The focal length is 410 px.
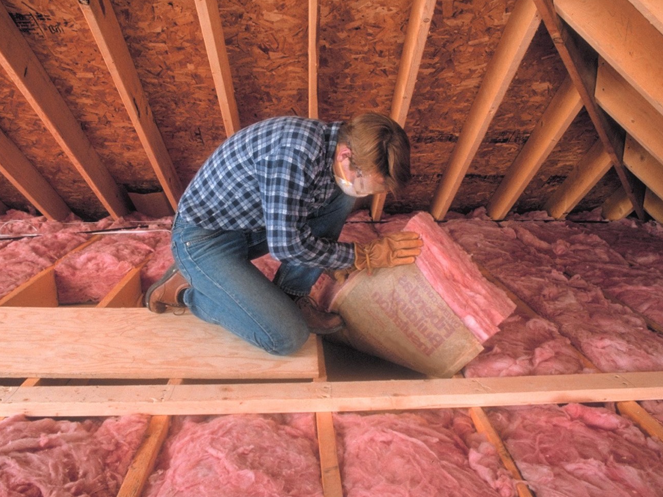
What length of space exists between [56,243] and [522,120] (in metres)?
3.43

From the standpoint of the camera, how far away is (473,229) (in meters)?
3.25

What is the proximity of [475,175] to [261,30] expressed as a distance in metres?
1.97

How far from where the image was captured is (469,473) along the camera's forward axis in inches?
53.7

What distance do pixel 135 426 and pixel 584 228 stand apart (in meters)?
3.54

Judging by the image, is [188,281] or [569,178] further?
[569,178]

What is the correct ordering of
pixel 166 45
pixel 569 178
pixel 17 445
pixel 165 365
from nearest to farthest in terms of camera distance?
1. pixel 17 445
2. pixel 165 365
3. pixel 166 45
4. pixel 569 178

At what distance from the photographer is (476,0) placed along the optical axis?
83.7 inches

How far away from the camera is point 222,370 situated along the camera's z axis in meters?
1.71

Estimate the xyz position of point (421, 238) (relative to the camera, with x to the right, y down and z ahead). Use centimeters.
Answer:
(37, -4, 171)

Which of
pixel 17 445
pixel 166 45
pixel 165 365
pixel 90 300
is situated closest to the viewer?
pixel 17 445

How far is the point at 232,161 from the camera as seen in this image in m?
1.62

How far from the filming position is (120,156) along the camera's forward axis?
2981mm

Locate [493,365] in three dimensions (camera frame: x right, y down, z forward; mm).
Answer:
(714, 520, 1825)

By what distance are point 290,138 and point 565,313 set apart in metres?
1.79

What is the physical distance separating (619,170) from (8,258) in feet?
13.8

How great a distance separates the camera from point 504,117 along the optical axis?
278cm

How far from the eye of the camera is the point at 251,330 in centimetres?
176

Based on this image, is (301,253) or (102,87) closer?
(301,253)

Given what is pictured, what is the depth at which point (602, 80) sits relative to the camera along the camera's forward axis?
90.6 inches

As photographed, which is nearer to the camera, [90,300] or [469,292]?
[469,292]

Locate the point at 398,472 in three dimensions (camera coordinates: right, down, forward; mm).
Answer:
(217, 726, 1325)

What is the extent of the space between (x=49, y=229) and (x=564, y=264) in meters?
3.88
